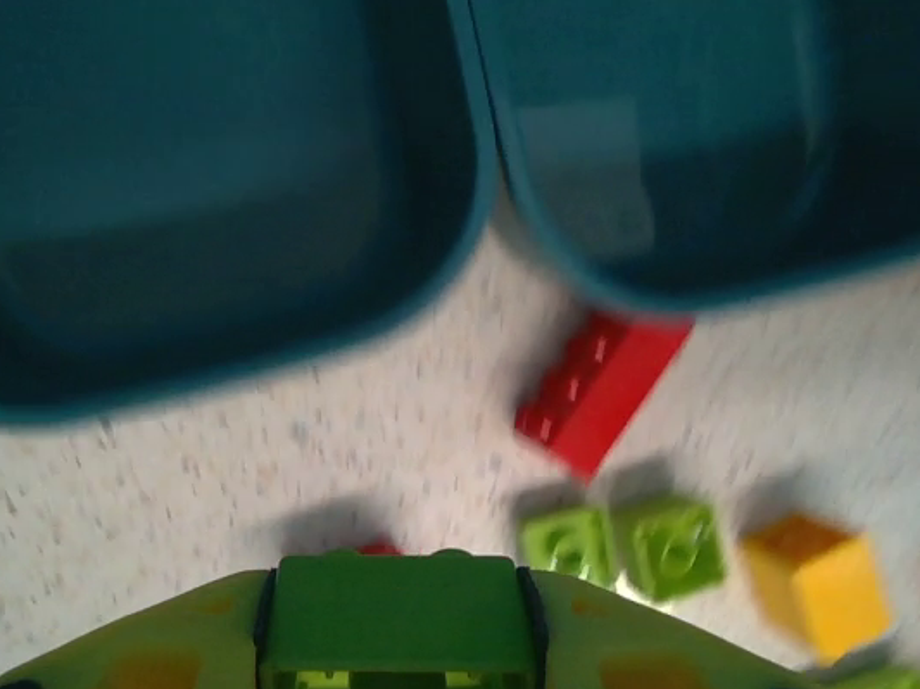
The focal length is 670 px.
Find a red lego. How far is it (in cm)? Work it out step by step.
Position in the image: (589, 396)
Edges: (564, 352), (640, 404)
Size in the image = √((640 − 564)² + (404 − 352)²) = 92 px
Physical size ≈ 3.1 cm
Depth = focal length × physical size / size in the image = 670 × 3.1 / 92 = 22.6 cm
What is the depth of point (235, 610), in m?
0.077
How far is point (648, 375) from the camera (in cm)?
21.9
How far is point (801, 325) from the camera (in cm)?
26.2
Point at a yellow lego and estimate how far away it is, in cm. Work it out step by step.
Position in the image: (815, 581)
Edges: (761, 605), (875, 567)
Size in the image = √((875 − 761)² + (605 − 567)²) = 120 px
Physical size ≈ 4.2 cm
Depth = focal length × physical size / size in the image = 670 × 4.2 / 120 = 23.4 cm
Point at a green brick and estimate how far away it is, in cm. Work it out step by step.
Position in the image: (670, 543)
Edges: (657, 497), (683, 594)
Size in the image = √((683 − 657)² + (594 − 497)²) = 100 px
Physical size ≈ 3.5 cm
Depth = focal length × physical size / size in the image = 670 × 3.5 / 100 = 23.4 cm
